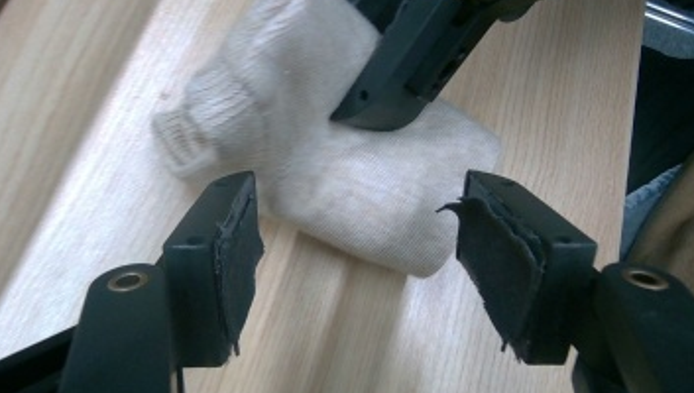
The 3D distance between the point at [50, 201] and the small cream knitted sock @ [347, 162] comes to 0.089 m.
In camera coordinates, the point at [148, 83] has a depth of 0.139 m.
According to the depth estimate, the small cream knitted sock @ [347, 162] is 0.116 m from the camera.
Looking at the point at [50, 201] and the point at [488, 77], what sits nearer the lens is the point at [50, 201].
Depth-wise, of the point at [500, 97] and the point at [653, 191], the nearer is the point at [500, 97].
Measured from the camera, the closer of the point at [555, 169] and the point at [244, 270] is the point at [244, 270].
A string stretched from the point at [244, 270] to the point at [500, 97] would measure 0.118 m.
